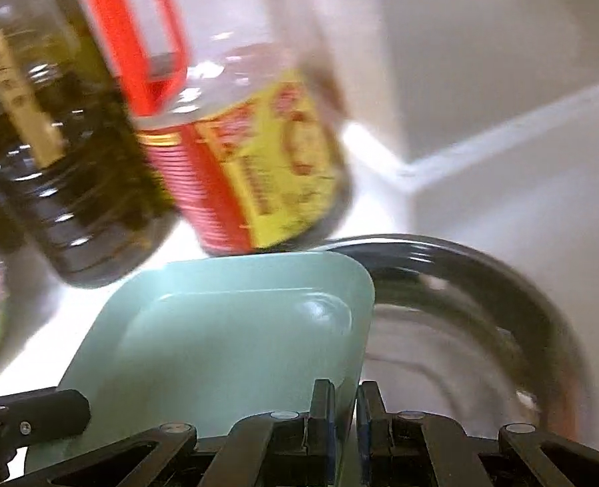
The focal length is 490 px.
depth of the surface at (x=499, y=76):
27 cm.
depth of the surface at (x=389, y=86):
25 cm.
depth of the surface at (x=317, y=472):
9 cm.
